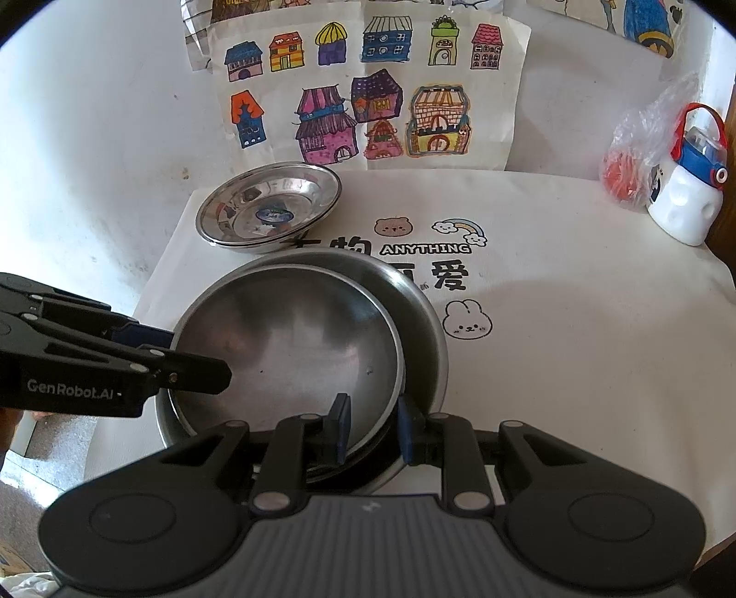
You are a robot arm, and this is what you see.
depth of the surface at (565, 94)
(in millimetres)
roughly 319 millimetres
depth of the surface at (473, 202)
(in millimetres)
roughly 368 millimetres
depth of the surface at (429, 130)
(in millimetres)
roughly 378 millimetres
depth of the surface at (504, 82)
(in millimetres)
roughly 320 millimetres
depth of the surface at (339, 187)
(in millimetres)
roughly 340 millimetres
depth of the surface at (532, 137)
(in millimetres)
roughly 377 millimetres
